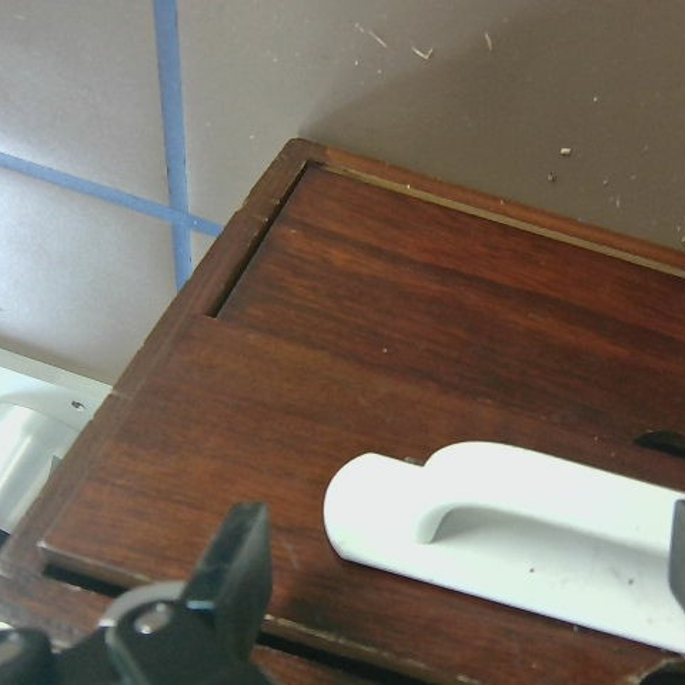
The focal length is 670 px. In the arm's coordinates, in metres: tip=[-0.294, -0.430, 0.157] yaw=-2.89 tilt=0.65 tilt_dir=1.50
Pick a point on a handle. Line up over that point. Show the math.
Handle: at (525, 535)
Spot straight below the gripper: (468, 502)
Error right in the image: about 0.014 m
Error up in the image: about -0.006 m
Image right, in the arm's axes = (cos(yaw), sin(yaw)) = (cos(-2.89), sin(-2.89)) = (-0.969, -0.249)
Image up, in the arm's axes = (-sin(yaw), cos(yaw)) = (0.249, -0.969)
Move = error right * image right + error up * image up = 0.014 * (-0.969, -0.249) + (-0.006) * (0.249, -0.969) = (-0.015, 0.002) m
Target = tip + move = (-0.294, -0.430) + (-0.015, 0.002) = (-0.309, -0.428) m
Distance to move = sqrt((-0.015)^2 + 0.002^2) = 0.015 m
Lined up already (within 0.02 m)? 0.015 < 0.02, so yes
